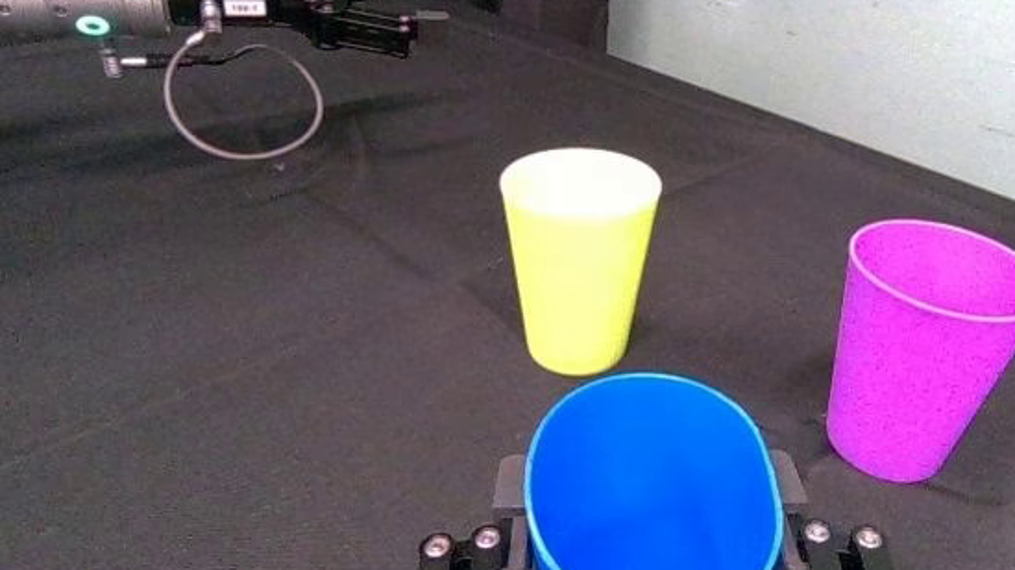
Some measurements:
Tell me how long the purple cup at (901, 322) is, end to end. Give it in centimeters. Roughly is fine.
9
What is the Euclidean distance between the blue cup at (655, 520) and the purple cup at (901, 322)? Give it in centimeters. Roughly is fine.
10
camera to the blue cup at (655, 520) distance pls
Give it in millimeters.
190
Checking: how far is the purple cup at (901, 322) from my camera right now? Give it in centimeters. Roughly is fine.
23
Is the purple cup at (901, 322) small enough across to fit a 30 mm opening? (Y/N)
N.
